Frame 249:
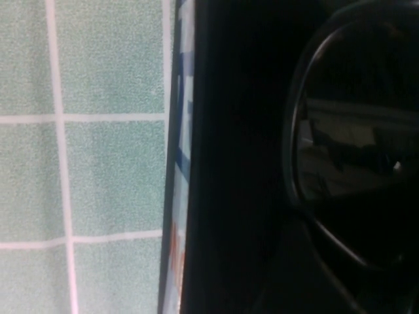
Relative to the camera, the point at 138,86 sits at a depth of 15.6 cm.
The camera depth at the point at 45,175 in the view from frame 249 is 15.9 cm.
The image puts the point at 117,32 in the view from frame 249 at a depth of 15.1 cm.
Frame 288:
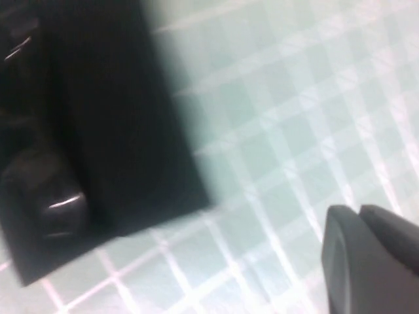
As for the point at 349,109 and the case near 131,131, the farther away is the point at 349,109.
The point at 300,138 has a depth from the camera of 34.6 cm.
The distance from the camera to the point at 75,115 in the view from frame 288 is 28.7 cm.
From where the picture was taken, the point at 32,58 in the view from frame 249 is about 14.8 cm away.
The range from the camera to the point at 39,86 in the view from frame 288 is 27.8 cm.
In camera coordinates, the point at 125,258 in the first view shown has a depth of 17.2 cm.
